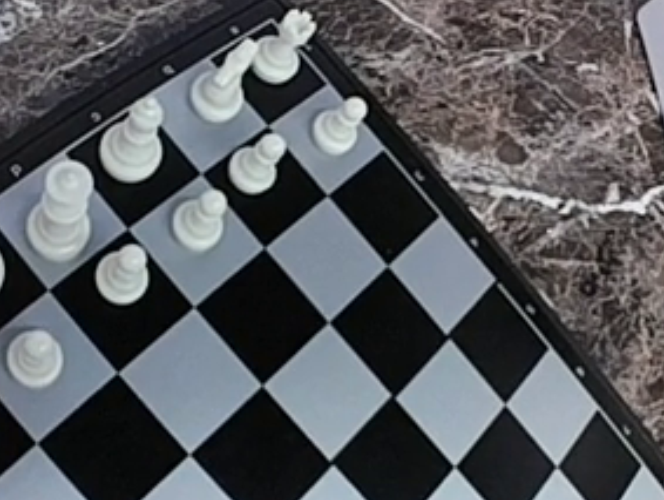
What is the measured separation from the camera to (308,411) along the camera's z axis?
0.809 feet

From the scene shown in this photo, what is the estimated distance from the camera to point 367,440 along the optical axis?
9.89 inches

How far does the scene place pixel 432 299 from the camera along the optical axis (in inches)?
10.97

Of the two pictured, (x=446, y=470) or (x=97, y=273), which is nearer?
(x=97, y=273)

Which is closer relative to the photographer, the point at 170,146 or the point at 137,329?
the point at 137,329

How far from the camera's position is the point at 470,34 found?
35.4 centimetres

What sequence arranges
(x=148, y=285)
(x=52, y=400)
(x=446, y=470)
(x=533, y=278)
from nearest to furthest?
(x=52, y=400) → (x=148, y=285) → (x=446, y=470) → (x=533, y=278)

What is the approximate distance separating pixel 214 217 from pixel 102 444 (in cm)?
7.4

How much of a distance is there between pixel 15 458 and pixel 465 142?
8.47 inches

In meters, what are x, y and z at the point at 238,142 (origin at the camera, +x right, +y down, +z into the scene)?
(-0.031, -0.036, 0.267)

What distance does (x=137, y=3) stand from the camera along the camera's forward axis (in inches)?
11.35

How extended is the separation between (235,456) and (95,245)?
0.249ft

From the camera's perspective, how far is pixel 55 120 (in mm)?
243

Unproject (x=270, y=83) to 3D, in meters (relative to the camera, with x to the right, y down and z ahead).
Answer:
(-0.022, -0.059, 0.280)

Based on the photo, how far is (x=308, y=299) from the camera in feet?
0.85

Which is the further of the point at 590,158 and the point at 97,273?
the point at 590,158

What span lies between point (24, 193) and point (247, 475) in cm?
10.8

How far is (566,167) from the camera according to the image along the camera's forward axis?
13.80 inches

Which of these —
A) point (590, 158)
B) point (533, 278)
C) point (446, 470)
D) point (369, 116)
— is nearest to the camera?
point (446, 470)

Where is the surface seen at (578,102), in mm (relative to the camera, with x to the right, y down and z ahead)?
(117, -71, 369)

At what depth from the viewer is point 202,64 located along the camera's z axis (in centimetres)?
27.1

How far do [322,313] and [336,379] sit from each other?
0.02 metres
